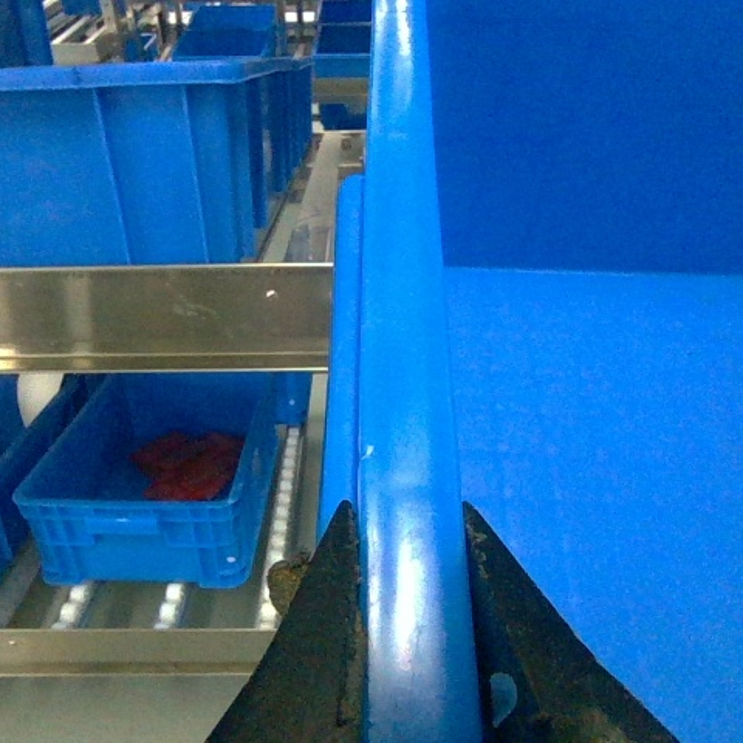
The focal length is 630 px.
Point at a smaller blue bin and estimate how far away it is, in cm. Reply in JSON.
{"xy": [85, 510], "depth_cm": 85.5}
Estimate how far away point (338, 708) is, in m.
0.067
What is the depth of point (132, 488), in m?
1.061
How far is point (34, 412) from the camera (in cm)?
103.9
